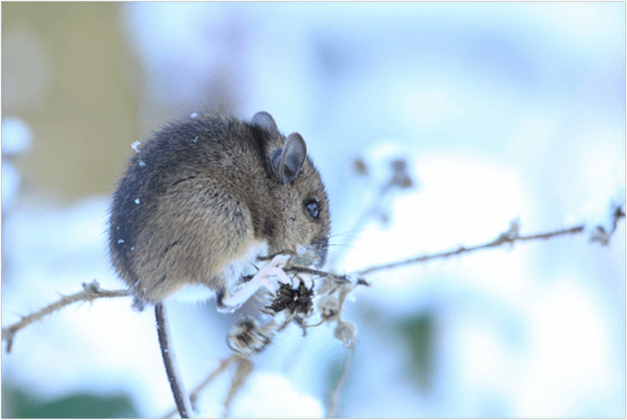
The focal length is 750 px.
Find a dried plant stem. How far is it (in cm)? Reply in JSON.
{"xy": [340, 383], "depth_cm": 19.2}
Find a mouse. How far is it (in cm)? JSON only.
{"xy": [215, 210], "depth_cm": 22.3}
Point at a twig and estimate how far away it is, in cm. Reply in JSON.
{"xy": [491, 244], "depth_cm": 19.7}
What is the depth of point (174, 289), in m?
0.22
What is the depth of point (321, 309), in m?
0.20
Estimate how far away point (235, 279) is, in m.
0.23
